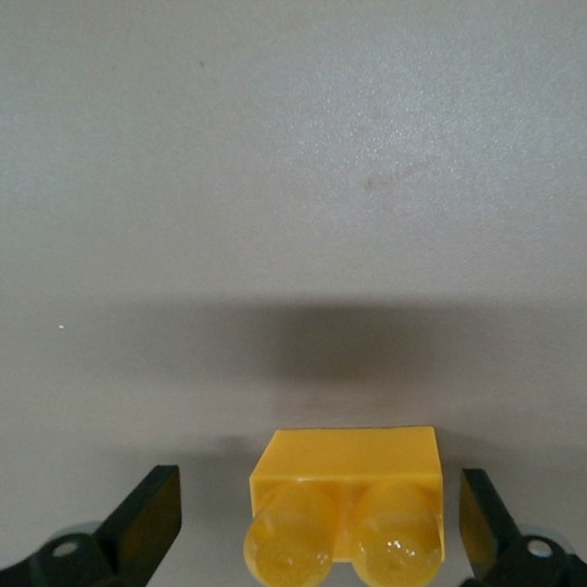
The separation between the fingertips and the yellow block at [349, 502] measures 2 centimeters.
